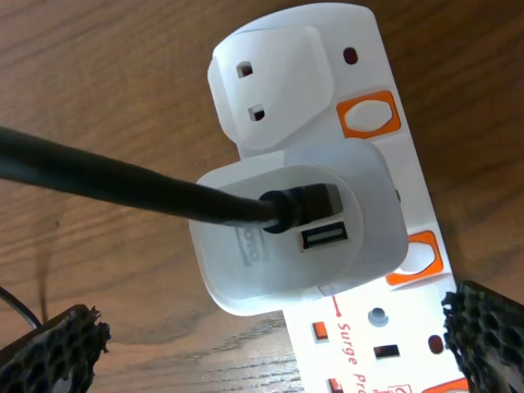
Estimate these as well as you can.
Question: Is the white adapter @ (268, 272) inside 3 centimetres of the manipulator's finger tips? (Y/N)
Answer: Y

